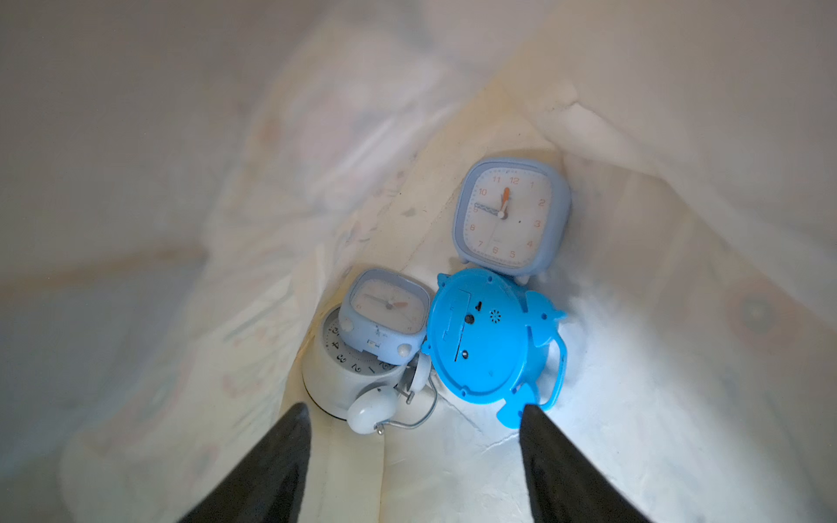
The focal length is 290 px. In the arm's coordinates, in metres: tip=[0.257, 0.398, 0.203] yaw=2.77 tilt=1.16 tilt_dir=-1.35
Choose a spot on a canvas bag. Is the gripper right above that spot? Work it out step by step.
Canvas bag: pixel (643, 399)
Going straight down, the gripper lands at: (625, 408)
Gap right in the image ≈ 0.011 m
Gap up in the image ≈ 0.005 m
Image right, in the arm's axes = (cos(yaw), sin(yaw)) = (cos(2.77), sin(2.77)) = (-0.932, 0.363)
Image up, in the arm's axes = (-sin(yaw), cos(yaw)) = (-0.363, -0.932)
Move = gap right × image right + gap up × image up = 0.011 × (-0.932, 0.363) + 0.005 × (-0.363, -0.932) = (-0.012, -0.001) m
Goal = tip + move = (0.257, 0.398) + (-0.012, -0.001) = (0.245, 0.397) m
Length of the move = √((-0.012)² + (-0.001)²) = 0.012 m
Lined up (within 0.02 m)? 0.012 < 0.02, so yes
